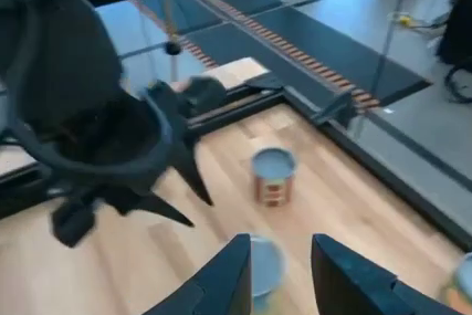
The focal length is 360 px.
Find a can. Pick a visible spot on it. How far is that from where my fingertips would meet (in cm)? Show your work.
Where the fingertips would meet: pixel (286, 246), depth ≈ 10.9 cm
Can: pixel (272, 160), depth ≈ 50.7 cm
Ahead = object depth - fingertip depth = 50.7 - 10.9 = 39.8 cm
Right of the fingertips ≈ 1.8 cm
Down from the fingertips ≈ -5.3 cm
Total distance = √(ahead² + right² + down²) = √(39.8² + 1.8² + (-5.3)²) = 40.2 cm
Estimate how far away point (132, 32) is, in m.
2.498
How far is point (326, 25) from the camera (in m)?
2.692
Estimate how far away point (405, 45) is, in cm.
246.4
